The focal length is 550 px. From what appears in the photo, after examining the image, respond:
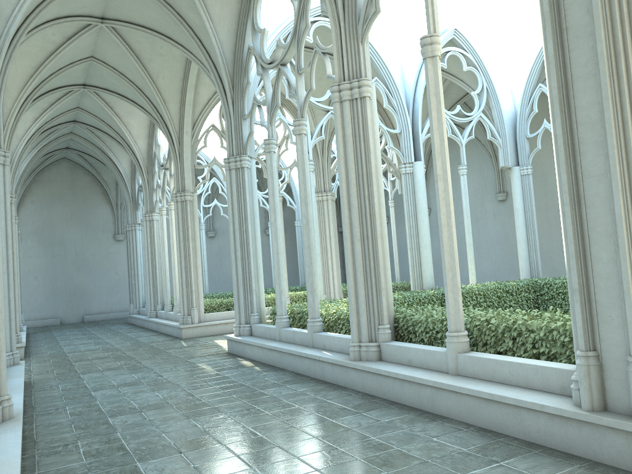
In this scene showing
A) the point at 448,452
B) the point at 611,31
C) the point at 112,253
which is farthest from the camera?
the point at 112,253

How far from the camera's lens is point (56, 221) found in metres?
25.6

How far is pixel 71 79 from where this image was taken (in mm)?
15781

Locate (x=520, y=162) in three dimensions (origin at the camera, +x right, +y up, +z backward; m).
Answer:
(5.76, 2.09, -15.40)

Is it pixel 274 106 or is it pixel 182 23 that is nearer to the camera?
pixel 274 106

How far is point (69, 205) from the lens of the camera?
25892mm

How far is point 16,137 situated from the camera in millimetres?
17375

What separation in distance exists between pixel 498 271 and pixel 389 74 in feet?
37.4

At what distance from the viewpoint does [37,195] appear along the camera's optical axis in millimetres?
25311

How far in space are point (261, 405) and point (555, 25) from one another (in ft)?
16.6

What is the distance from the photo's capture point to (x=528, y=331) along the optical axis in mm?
5601

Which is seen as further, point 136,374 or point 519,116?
point 519,116

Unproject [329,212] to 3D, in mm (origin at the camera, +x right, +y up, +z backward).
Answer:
(445, 782, -17555)

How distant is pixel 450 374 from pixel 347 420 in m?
1.20

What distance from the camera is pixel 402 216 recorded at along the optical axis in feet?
89.8

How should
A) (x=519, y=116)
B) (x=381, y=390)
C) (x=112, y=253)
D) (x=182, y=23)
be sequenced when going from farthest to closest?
(x=112, y=253), (x=519, y=116), (x=182, y=23), (x=381, y=390)

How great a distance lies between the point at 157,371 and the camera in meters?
9.77

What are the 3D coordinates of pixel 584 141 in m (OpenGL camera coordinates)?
(2.06, 0.73, -4.19)

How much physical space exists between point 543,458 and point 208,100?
13.5m

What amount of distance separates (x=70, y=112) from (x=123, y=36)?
21.5 feet

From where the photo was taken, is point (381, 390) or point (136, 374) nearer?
point (381, 390)

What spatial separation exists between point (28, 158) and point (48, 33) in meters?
9.21

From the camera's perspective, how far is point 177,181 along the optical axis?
51.2 feet
